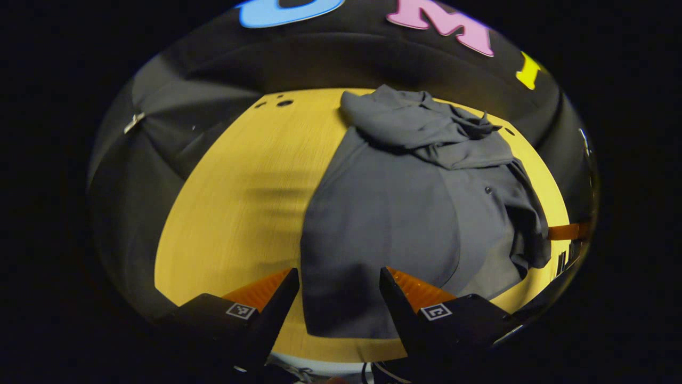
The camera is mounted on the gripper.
Prompt: Say which is more distant from the camera: the surface at x=229, y=178 or the surface at x=263, y=220. Return JSON.
Response: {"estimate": "surface at x=229, y=178"}

Prompt: Say which is more distant from the camera: the surface at x=359, y=220 or the surface at x=391, y=271. Return JSON.
Response: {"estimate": "surface at x=359, y=220"}

Prompt: Say which is more distant from the camera: the surface at x=382, y=190 or the surface at x=312, y=114. Return JSON.
Response: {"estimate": "surface at x=312, y=114"}

